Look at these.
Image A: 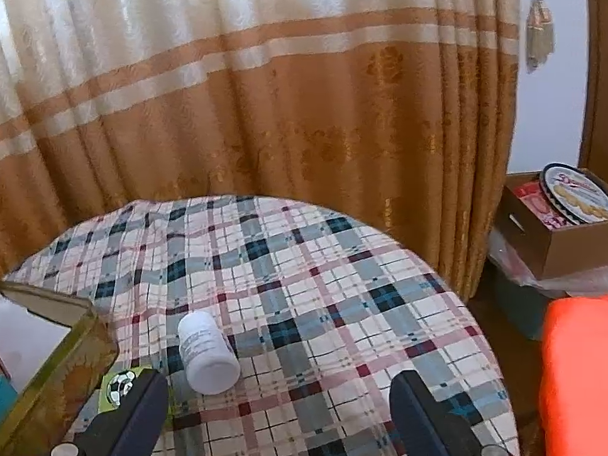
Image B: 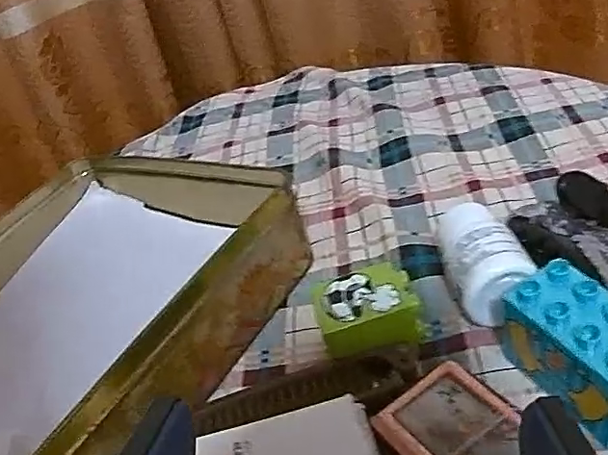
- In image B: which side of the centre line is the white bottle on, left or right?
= right
